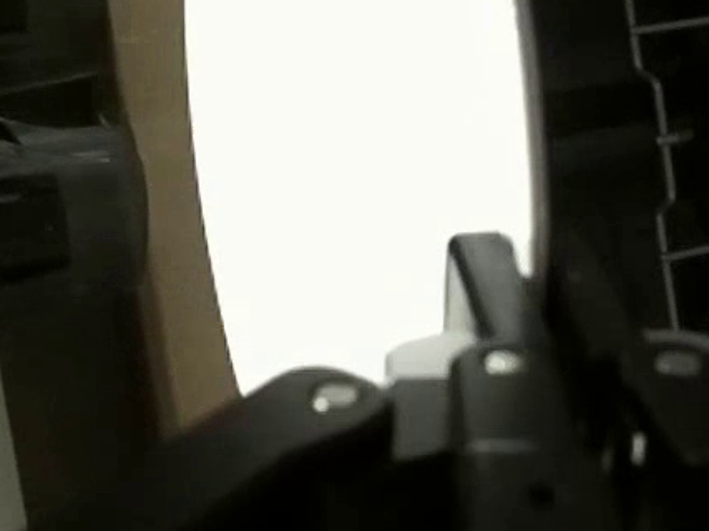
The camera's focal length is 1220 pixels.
**Question:** Could you estimate how much farther the spot at (19, 438) is from the camera than the spot at (608, 191)? A rough figure will do. Don't use digits.
**Answer:** Forty-four centimetres

**Question:** The spot at (608, 191) from the spot at (543, 443), distance? A rough figure will do. Don't use digits.
**Answer:** Fifty centimetres

**Question:** Looking at this photo, what's the depth of the spot at (635, 4)? A rough figure will do. Don't use digits.
**Answer:** Sixty centimetres

**Question:** Determine whether the spot at (68, 98) or the spot at (543, 443) is closer to the camera.
**Answer:** The spot at (543, 443)

**Question:** Say how far the spot at (19, 438) is from the spot at (542, 369). A rough figure will do. Don't use digits.
**Answer:** Ninety-seven centimetres

**Question:** Determine the additional camera distance of the spot at (542, 369) over the spot at (75, 530). A rough figure will do. Don't use digits.
**Answer:** Three centimetres

